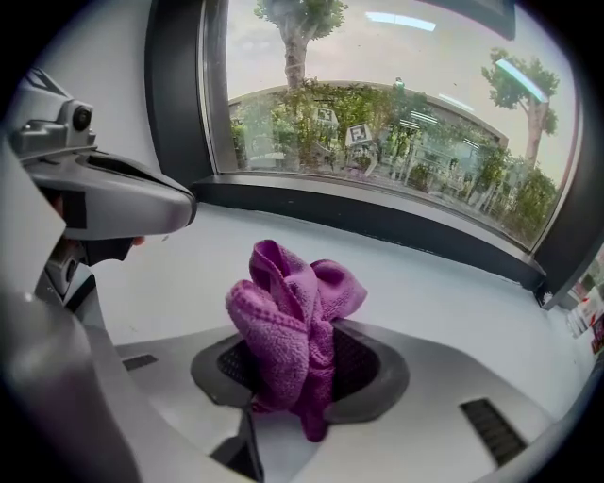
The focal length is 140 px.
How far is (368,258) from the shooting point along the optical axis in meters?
0.167

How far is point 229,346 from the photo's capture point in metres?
0.063

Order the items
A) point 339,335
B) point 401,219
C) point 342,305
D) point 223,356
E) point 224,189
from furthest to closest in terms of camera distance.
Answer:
point 224,189 > point 401,219 > point 342,305 > point 339,335 > point 223,356

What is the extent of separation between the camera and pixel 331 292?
104 millimetres

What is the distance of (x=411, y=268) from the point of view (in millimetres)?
152

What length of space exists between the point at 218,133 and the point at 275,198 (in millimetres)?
306

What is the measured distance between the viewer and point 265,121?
0.270 m

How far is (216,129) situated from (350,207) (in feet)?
1.378

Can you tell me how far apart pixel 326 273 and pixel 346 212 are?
0.120 m

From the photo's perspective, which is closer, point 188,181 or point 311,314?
point 311,314

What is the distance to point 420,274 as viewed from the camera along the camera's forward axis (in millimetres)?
144

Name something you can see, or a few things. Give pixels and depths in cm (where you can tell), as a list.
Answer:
- bunched purple cloth (288, 325): 6.9 cm
- dark upright frame post (175, 95)

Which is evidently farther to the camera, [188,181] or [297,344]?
[188,181]

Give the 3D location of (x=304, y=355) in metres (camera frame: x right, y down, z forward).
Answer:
(0.002, 0.061, 0.068)

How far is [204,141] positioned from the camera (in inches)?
11.75

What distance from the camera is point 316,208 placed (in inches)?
8.51

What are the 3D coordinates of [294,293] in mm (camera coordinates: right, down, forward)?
(-4, 31, 88)

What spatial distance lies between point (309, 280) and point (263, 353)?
0.177ft
